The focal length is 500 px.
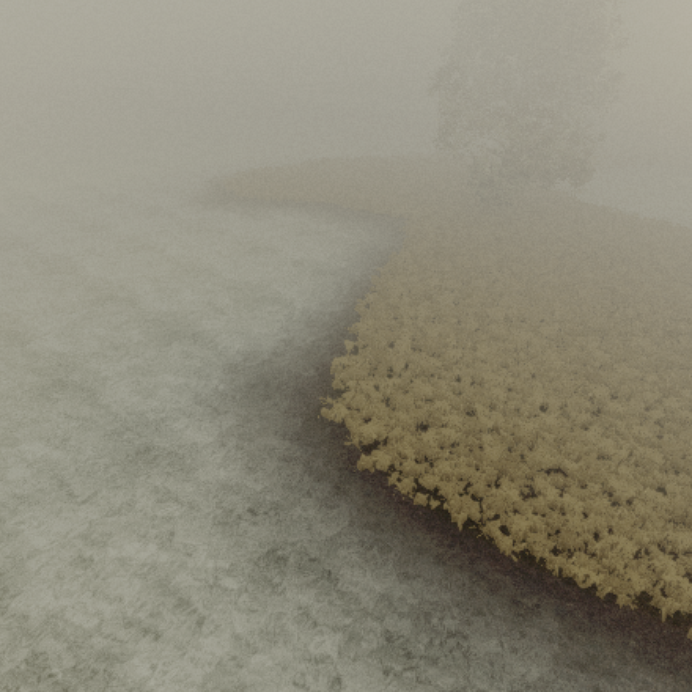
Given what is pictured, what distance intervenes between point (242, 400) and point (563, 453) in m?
10.4

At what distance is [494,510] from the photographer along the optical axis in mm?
14068

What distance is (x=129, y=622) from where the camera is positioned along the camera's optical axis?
35.4 ft

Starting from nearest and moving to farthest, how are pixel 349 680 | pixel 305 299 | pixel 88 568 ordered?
pixel 349 680, pixel 88 568, pixel 305 299

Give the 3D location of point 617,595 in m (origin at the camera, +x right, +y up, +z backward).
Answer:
(6.11, -5.63, -12.69)

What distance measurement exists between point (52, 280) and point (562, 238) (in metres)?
31.5

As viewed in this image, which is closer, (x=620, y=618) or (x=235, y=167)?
(x=620, y=618)

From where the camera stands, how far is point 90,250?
2775cm

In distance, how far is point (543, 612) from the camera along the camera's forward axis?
12134 millimetres

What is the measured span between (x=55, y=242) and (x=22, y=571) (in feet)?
74.3

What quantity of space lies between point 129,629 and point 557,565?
9.83 m

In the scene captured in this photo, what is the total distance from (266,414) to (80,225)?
23033 mm

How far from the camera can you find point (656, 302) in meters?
27.1

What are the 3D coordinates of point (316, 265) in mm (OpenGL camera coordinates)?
(-1805, 4783, -28796)

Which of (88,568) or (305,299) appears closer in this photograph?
(88,568)

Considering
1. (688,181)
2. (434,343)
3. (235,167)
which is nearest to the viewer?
(434,343)

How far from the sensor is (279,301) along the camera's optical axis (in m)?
24.4

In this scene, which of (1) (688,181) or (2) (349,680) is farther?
(1) (688,181)

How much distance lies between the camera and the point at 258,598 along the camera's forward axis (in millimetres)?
11591

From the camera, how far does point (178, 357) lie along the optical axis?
19278 mm
